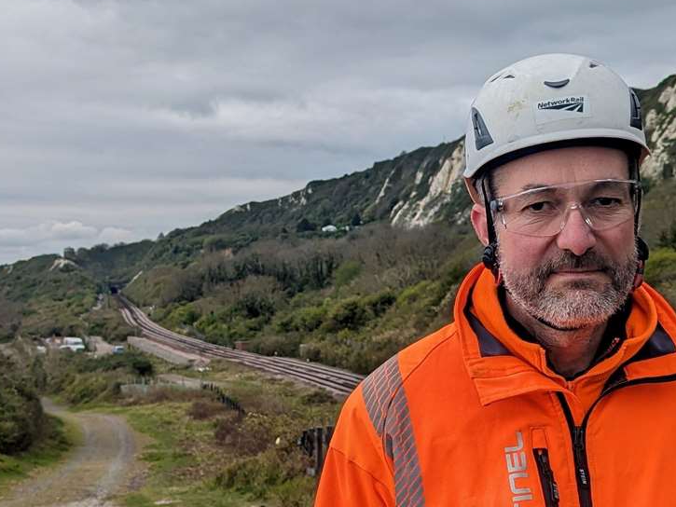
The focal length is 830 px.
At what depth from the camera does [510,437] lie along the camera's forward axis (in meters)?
1.80

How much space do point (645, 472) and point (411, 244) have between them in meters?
65.2

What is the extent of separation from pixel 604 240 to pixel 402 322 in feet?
131

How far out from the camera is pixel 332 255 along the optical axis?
78542mm

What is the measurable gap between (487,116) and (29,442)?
2346 cm

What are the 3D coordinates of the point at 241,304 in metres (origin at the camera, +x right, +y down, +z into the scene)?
(-8.22, 4.30, 69.11)

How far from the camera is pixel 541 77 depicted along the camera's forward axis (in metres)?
1.95

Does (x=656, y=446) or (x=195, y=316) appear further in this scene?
(x=195, y=316)

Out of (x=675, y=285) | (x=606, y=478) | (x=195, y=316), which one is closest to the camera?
(x=606, y=478)

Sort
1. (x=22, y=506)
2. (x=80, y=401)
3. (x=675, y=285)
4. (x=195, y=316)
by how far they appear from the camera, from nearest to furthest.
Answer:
(x=22, y=506), (x=675, y=285), (x=80, y=401), (x=195, y=316)

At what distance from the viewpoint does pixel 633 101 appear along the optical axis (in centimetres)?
203

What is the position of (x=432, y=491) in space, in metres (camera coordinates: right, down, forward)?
(0.20, 0.51, 1.78)

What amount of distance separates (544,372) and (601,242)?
1.07 feet

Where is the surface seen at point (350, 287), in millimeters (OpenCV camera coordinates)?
(820, 2544, 61021)

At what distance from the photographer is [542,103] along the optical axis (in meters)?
1.93

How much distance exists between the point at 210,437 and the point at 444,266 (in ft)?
102

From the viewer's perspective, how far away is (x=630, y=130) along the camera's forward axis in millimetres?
1927

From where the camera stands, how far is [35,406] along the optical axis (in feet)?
85.0

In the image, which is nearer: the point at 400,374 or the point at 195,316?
the point at 400,374

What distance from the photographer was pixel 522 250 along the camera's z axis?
74.4 inches

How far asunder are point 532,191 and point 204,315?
69934mm

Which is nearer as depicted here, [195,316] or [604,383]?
[604,383]

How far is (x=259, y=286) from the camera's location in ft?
234
